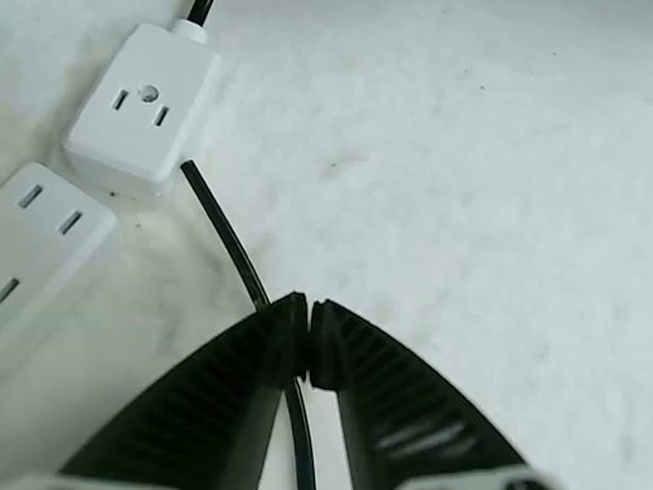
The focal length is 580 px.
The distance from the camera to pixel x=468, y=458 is 0.087 metres.
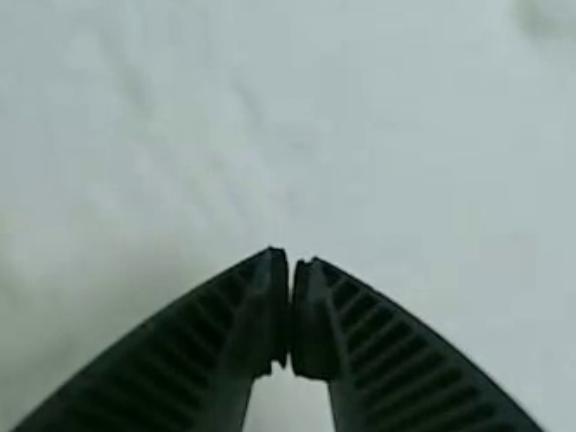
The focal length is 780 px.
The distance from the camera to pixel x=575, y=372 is 0.160 metres.
